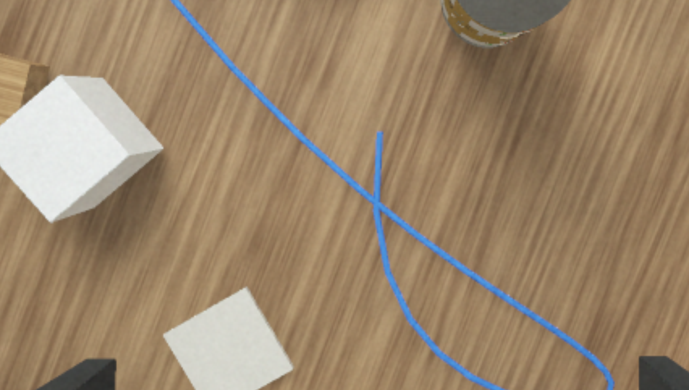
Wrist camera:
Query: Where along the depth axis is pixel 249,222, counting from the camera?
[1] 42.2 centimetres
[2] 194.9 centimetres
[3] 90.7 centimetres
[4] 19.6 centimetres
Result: 1
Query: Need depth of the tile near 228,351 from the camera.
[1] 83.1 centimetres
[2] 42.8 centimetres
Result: 2
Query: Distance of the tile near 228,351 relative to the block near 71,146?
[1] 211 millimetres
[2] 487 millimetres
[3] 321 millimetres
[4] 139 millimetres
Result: 4
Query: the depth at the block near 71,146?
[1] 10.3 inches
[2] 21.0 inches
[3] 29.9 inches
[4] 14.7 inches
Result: 4
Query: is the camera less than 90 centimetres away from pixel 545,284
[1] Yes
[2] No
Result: 1
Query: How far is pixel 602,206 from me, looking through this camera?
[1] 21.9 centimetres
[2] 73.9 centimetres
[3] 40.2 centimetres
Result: 3
